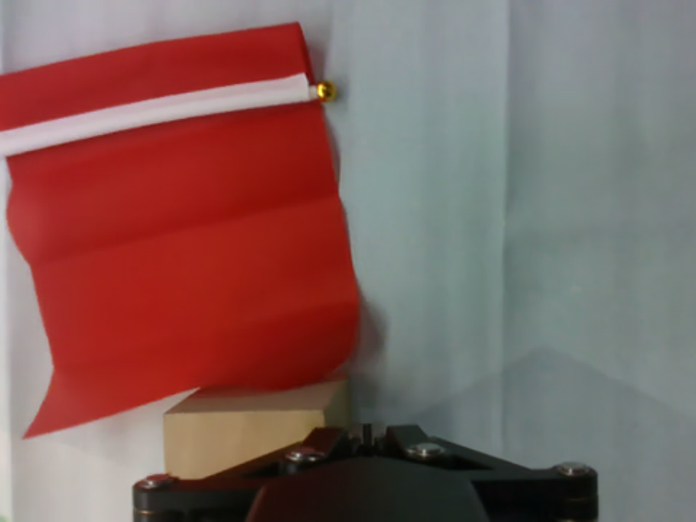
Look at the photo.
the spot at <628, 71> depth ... 267 mm
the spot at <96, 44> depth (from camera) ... 288 mm
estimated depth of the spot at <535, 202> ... 274 mm
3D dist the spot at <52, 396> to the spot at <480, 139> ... 217 mm
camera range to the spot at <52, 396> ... 295 mm
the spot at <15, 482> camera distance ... 301 mm
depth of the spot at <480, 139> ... 275 mm
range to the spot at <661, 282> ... 270 mm
